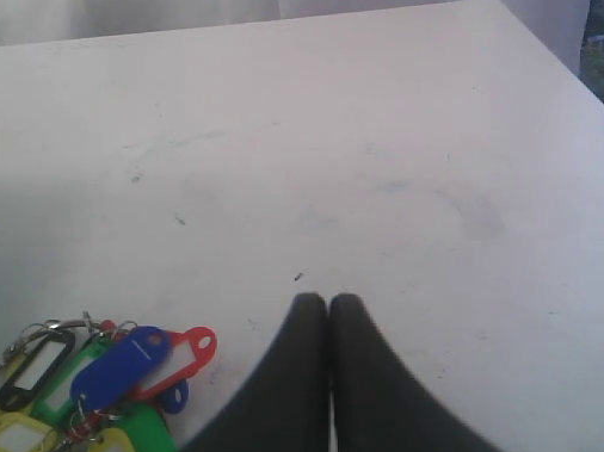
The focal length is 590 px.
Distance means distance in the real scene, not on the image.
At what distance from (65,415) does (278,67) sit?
428mm

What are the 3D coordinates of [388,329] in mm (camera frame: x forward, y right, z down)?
(330, 48, 57)

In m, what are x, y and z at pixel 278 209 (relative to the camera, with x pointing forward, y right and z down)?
(0.423, -0.017, -0.012)

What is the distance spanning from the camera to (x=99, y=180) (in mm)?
469

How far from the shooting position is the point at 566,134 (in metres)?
0.467

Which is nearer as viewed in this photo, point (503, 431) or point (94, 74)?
point (503, 431)

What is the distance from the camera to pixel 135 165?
482 millimetres

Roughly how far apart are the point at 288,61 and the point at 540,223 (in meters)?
0.339

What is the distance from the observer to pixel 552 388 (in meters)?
0.294

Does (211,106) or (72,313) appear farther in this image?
(211,106)

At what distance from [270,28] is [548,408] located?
55.2cm

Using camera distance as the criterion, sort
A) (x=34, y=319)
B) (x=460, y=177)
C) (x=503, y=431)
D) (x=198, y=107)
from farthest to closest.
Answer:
(x=198, y=107) → (x=460, y=177) → (x=34, y=319) → (x=503, y=431)

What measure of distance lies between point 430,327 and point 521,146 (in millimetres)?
203

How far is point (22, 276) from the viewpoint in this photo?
1.277ft

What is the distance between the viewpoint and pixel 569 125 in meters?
0.476

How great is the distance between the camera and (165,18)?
77.0cm

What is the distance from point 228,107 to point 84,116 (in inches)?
5.35

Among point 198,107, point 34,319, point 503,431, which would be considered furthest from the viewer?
point 198,107

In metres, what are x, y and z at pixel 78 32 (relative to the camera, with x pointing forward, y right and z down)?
(0.767, -0.293, -0.253)

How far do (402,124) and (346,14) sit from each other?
0.921ft

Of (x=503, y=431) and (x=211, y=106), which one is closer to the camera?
(x=503, y=431)

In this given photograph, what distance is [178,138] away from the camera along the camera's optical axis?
51.1 centimetres

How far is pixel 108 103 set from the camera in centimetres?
57.4
